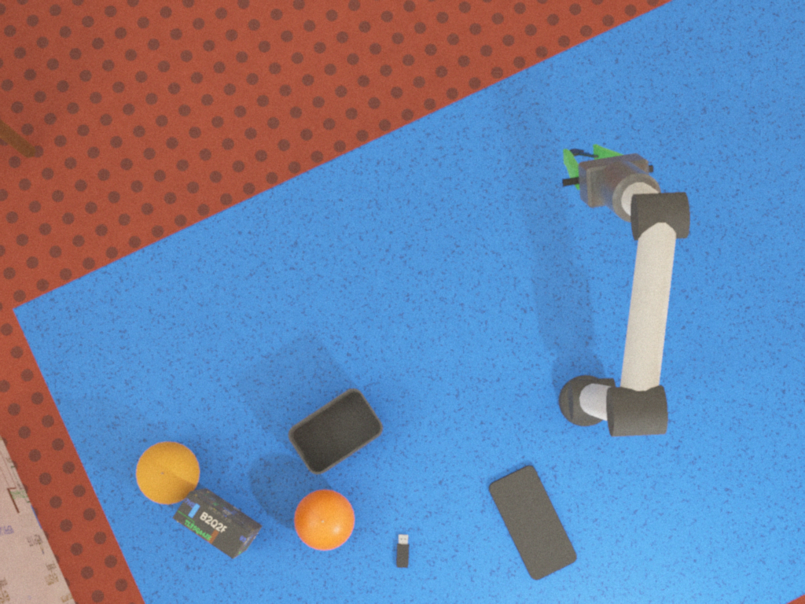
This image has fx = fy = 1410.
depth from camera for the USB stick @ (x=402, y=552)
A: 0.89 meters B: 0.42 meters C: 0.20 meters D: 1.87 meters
D

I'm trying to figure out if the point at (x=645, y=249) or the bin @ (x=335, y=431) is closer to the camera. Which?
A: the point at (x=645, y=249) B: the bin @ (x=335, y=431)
A

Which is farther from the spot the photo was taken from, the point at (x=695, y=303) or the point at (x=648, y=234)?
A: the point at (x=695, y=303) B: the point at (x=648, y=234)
A

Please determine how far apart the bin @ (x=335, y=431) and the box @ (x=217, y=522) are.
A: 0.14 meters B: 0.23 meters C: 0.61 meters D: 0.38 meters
B

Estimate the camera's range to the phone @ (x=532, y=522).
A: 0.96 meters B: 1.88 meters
B

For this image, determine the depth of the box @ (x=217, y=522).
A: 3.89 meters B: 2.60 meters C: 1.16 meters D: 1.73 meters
D

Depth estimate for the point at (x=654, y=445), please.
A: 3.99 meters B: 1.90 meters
B

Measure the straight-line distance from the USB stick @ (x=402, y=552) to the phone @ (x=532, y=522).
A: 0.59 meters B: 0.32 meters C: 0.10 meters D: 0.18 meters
D

